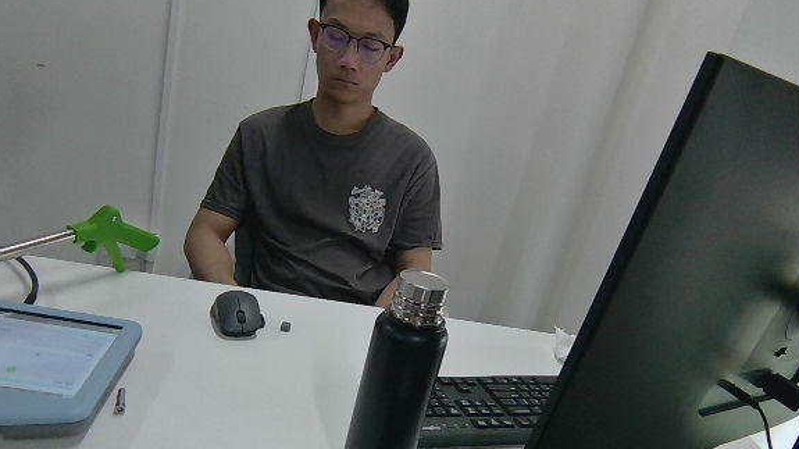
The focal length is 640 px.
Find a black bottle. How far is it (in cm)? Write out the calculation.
Pixel: (409, 342)
Endpoints: (362, 375), (429, 393)
Size in pixels = √((429 - 362)² + (393 - 375)²) = 69 px
True size ≈ 6.5 cm
Distance from the camera = focal length · true size / size in pixels = 640 · 6.5 / 69 = 60.3 cm
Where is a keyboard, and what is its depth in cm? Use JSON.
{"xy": [473, 412], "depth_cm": 80.5}
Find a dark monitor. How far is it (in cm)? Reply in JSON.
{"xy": [723, 270], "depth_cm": 45.6}
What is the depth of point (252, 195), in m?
1.39
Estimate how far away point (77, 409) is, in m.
0.61
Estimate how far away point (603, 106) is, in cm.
192.6
